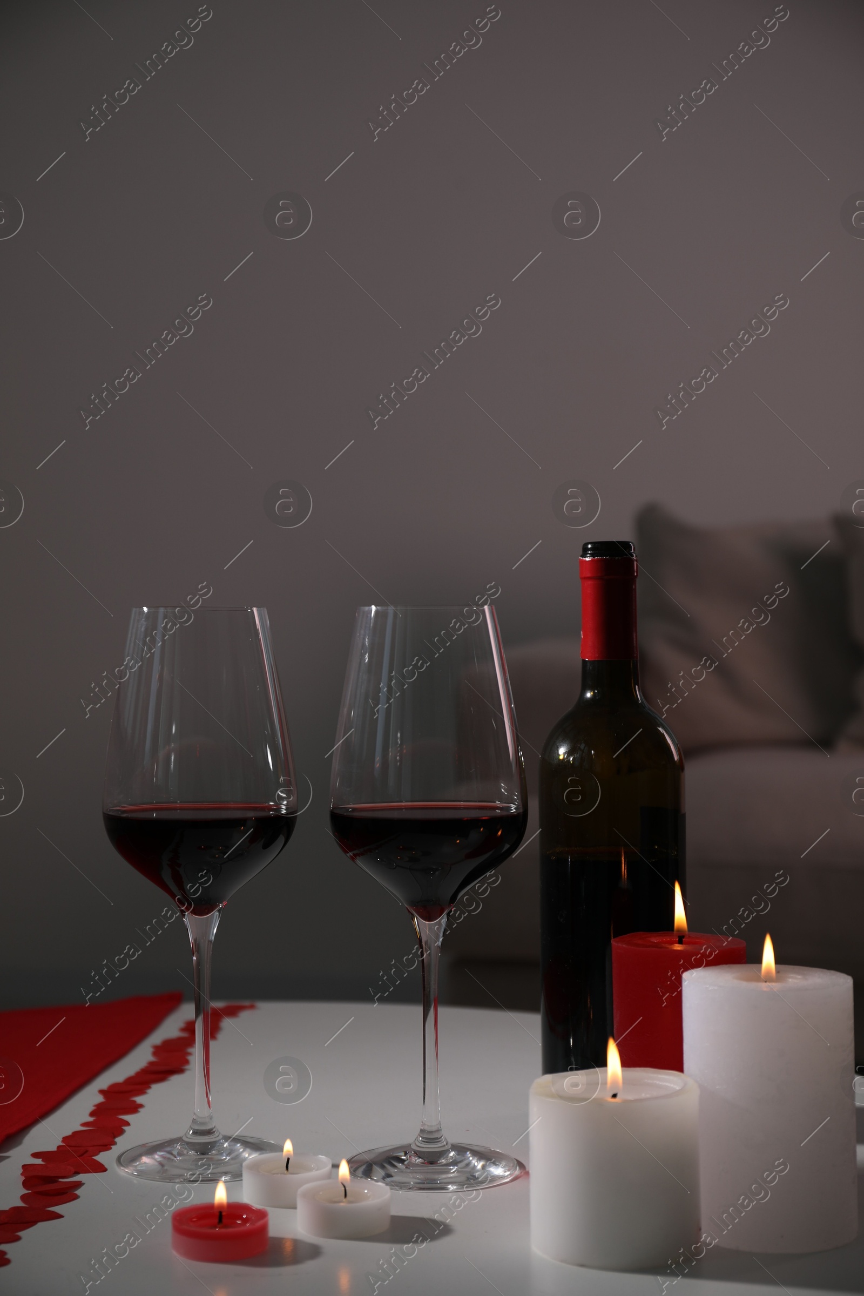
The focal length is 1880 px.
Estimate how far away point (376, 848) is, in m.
0.855
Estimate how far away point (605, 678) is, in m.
0.944
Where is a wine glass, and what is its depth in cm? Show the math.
Position in the image: (429, 817)
Endpoints: (424, 609), (434, 1190)
Size in pixels = sqrt((434 - 424)**2 + (1190 - 609)**2) = 581 px
Actual size ~ 26.4 cm
Depth = focal length * actual size / size in pixels = 1880 * 26.4 / 581 = 85.4 cm
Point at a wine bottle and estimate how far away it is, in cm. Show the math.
Position in the image: (602, 817)
Endpoints: (583, 1066), (626, 541)
Size in pixels = sqrt((626 - 583)**2 + (1066 - 541)**2) = 527 px
Actual size ~ 26.2 cm
Depth = focal length * actual size / size in pixels = 1880 * 26.2 / 527 = 93.5 cm
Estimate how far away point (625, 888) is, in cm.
92.0
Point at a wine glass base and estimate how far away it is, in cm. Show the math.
Position in the image: (436, 1172)
Endpoints: (349, 1168), (524, 1169)
Size in pixels = sqrt((524 - 349)**2 + (1169 - 1168)**2) = 175 px
Actual size ~ 7.8 cm
Depth = focal length * actual size / size in pixels = 1880 * 7.8 / 175 = 83.8 cm
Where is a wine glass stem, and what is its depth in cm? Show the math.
Position in the image: (427, 966)
Endpoints: (430, 924), (430, 1160)
Size in pixels = 1160 - 924 = 236 px
Actual size ~ 10.8 cm
Depth = focal length * actual size / size in pixels = 1880 * 10.8 / 236 = 86.0 cm
